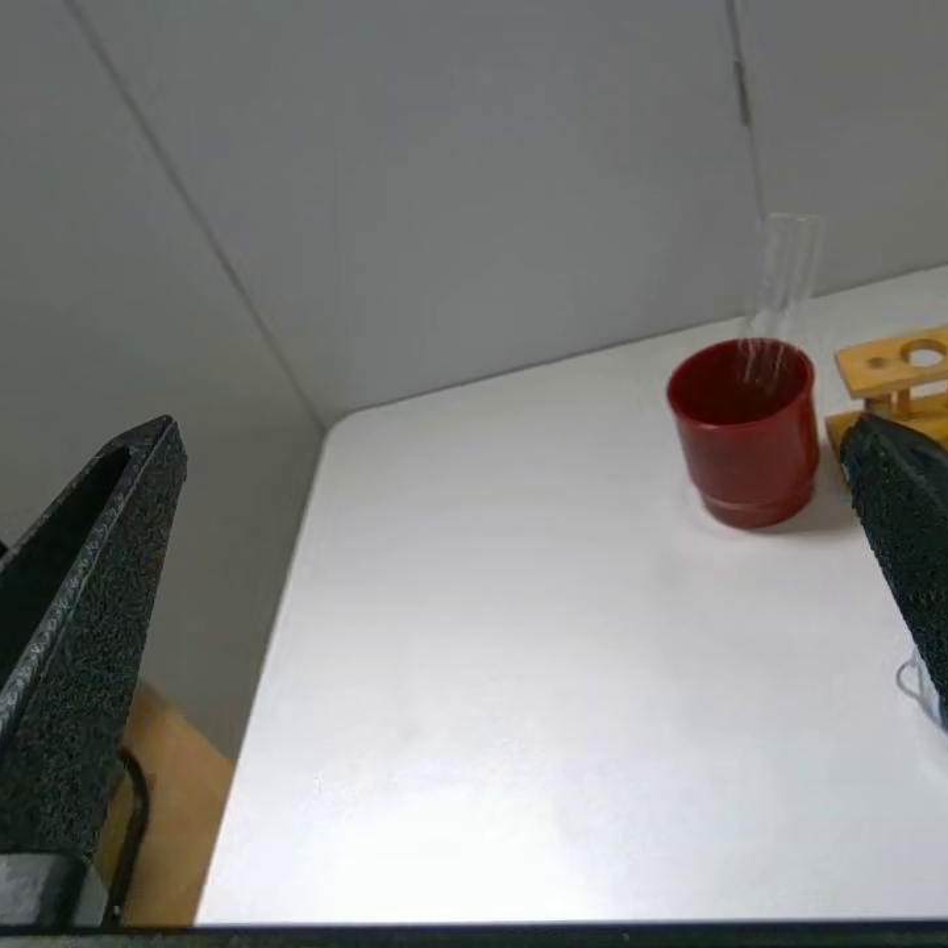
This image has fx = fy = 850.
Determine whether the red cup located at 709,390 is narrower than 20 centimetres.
Yes.

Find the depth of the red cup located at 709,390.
Looks like 0.523 metres.

